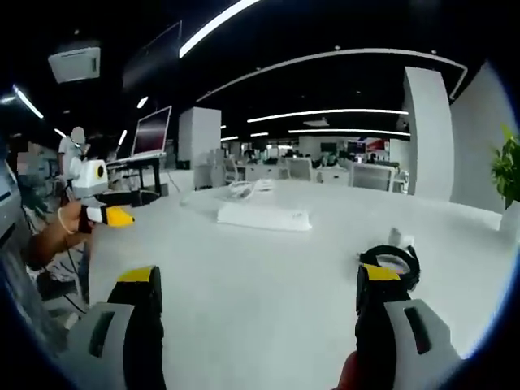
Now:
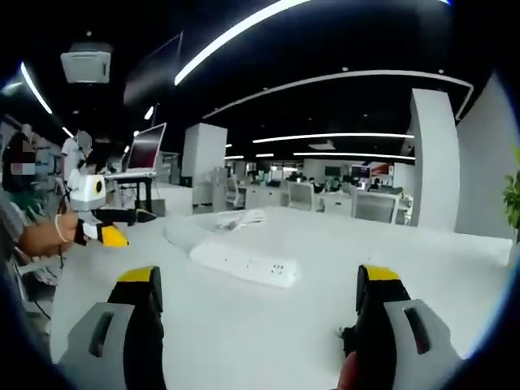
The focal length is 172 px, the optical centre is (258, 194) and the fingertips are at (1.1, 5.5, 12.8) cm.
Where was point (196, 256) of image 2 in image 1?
[222, 215]
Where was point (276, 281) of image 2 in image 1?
[295, 227]
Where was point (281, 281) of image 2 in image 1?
[300, 226]
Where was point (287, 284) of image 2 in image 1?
[305, 228]
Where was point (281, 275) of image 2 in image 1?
[300, 221]
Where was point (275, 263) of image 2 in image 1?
[294, 213]
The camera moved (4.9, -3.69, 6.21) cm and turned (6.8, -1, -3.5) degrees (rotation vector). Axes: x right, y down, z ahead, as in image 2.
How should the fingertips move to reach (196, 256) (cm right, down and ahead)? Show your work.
Match in image 1: (222, 215)
Lens distortion: too large to triangulate
Estimated depth ≈ 32.0 cm
Right of the camera ≈ -12.9 cm
Down from the camera ≈ 12.7 cm
From the fingertips = (right, down, depth) - fingertips = (-12.9, 12.7, 32.0) - (1.1, 5.5, 12.8) = (-14.0, 7.2, 19.2) cm
Is that point where the fingertips would close? no
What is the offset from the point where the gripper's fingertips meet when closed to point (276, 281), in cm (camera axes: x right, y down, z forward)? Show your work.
Match in image 1: (295, 227)
Lens distortion: too large to triangulate
Estimated depth ≈ 26.4 cm
Right of the camera ≈ 2.9 cm
Down from the camera ≈ 14.9 cm
From the fingertips = (right, down, depth) - fingertips = (2.9, 14.9, 26.4) - (1.1, 5.5, 12.8) = (1.8, 9.4, 13.6) cm
Is that point where the fingertips would close? no
